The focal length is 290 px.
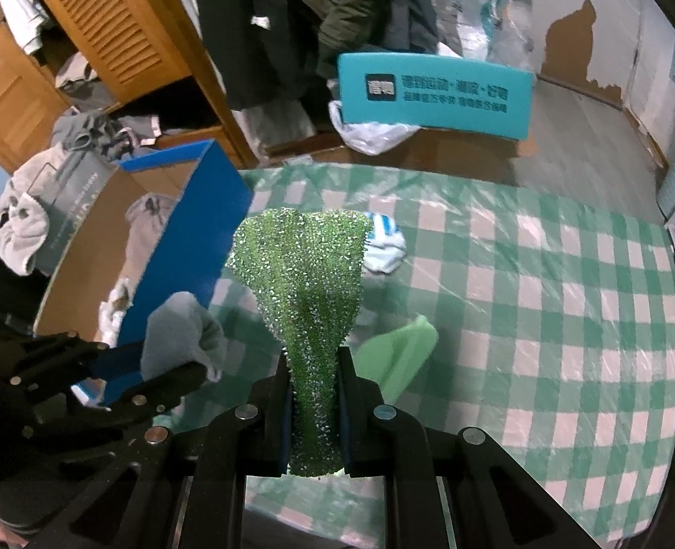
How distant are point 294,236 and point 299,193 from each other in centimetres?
24.4

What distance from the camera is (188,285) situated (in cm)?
28.6

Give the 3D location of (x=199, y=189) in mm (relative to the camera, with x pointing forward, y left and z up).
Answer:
(281, 147, 93)

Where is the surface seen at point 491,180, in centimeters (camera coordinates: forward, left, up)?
(57.4, -35.0, 21.1)

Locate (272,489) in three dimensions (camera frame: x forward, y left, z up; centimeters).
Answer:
(21.2, 5.6, -19.7)

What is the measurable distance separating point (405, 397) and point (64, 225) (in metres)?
0.809

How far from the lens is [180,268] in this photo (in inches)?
10.65

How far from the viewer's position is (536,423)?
208 mm

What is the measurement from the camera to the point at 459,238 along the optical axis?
305 mm

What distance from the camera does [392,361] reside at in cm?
25.4

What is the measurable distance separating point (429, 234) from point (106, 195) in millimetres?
471

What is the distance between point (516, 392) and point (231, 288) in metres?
0.326

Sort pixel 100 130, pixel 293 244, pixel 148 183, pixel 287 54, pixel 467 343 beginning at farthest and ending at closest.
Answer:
1. pixel 100 130
2. pixel 287 54
3. pixel 148 183
4. pixel 467 343
5. pixel 293 244

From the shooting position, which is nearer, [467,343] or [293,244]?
[293,244]

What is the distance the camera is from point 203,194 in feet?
0.947

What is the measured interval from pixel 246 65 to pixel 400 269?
0.530 m

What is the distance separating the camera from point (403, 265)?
1.007 ft

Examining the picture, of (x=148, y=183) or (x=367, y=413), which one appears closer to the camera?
(x=367, y=413)

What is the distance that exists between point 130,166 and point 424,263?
45.1 cm

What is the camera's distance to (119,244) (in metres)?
0.386

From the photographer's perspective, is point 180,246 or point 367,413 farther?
point 180,246

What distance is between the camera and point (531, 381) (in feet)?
0.754

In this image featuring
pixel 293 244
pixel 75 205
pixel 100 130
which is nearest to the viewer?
pixel 293 244
